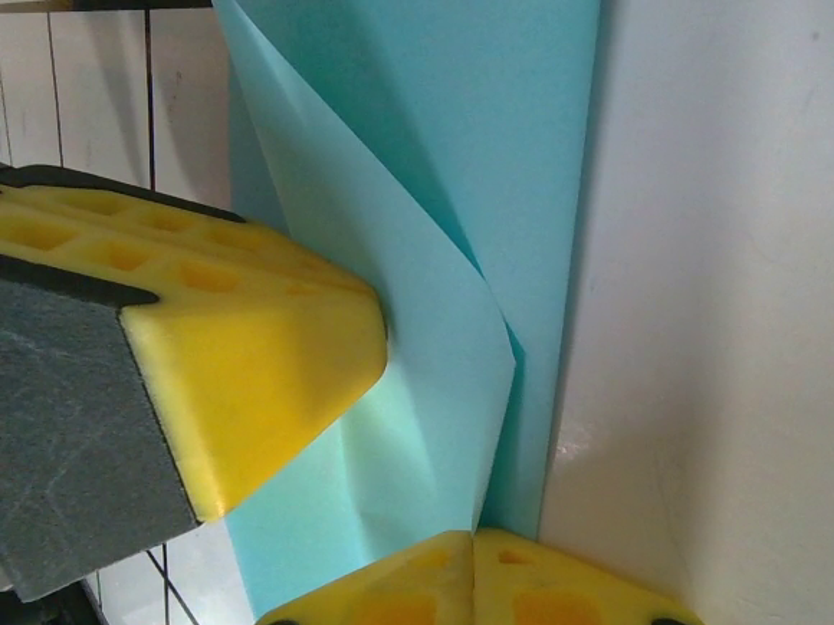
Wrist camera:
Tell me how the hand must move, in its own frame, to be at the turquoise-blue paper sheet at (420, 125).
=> left: 8 mm / up: 64 mm / forward: 26 mm
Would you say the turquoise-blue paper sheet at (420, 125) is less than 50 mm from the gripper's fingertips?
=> no
